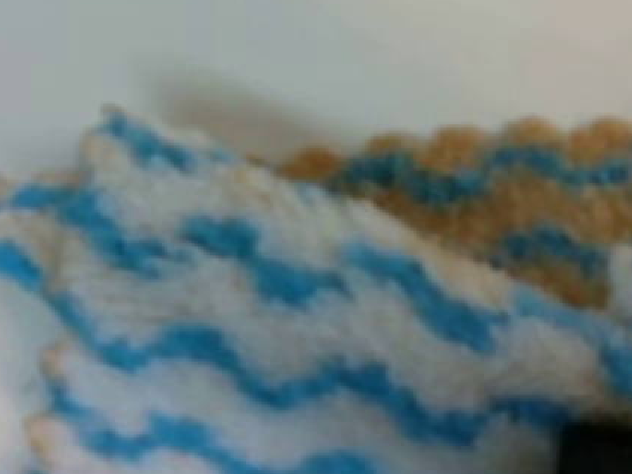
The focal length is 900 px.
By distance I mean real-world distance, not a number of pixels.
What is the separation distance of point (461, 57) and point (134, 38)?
0.166ft

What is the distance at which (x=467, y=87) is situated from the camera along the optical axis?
0.450 ft

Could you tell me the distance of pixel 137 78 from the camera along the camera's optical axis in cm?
14.2

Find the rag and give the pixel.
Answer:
[285, 367]

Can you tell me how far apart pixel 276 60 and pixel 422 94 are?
0.02 metres

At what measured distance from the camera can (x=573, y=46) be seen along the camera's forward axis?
137 mm

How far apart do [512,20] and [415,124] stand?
0.02 meters

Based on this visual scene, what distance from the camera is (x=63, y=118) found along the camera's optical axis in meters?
0.14

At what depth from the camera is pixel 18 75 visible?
144mm

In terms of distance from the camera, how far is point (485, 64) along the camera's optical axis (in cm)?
13.7

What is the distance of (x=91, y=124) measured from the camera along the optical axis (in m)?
0.14

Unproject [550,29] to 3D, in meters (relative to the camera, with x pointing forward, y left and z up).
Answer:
(0.137, -0.034, 0.030)

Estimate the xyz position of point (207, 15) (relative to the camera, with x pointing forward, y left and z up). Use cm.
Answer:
(14.2, 1.7, 3.5)

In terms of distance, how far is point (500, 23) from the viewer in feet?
0.45
